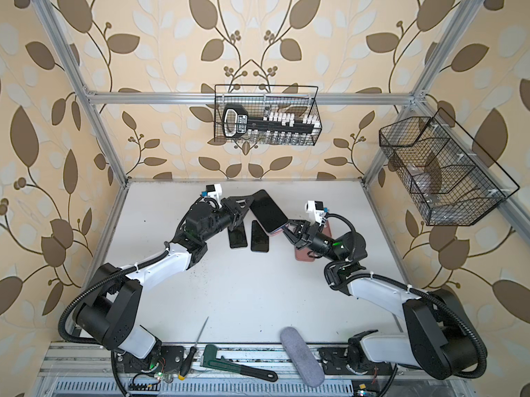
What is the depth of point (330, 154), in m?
1.141
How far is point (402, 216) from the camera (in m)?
1.014
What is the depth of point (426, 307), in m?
0.446
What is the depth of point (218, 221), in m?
0.705
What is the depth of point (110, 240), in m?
1.046
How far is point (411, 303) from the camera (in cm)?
45.9
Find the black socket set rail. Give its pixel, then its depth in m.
(237, 120), 0.842 m
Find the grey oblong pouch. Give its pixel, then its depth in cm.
(298, 352), 73.4 cm
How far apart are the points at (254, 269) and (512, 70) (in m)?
0.887
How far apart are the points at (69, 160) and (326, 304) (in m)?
0.994
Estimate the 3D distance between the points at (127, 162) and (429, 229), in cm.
123.8
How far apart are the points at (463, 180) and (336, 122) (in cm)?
46.6
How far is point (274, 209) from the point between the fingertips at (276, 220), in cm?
3.3
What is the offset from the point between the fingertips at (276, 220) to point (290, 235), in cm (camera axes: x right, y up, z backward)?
3.3, -4.0, 2.9
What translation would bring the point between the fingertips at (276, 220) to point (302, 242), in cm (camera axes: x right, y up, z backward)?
5.9, -5.5, 5.1
